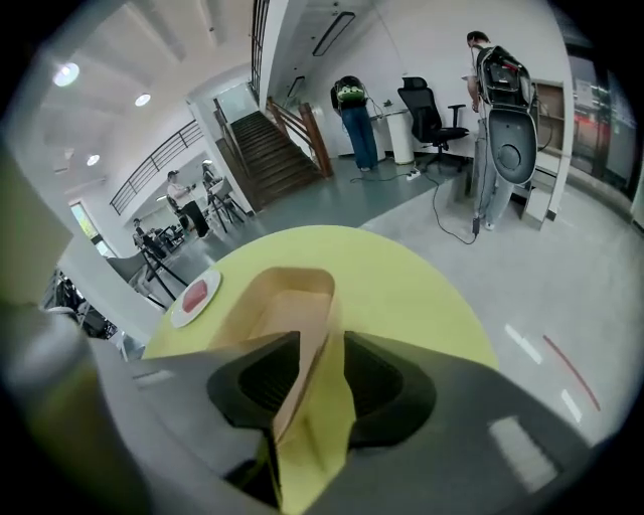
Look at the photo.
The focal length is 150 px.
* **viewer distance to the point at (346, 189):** 1.72 m
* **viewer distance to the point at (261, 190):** 2.61 m
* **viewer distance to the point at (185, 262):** 2.23 m
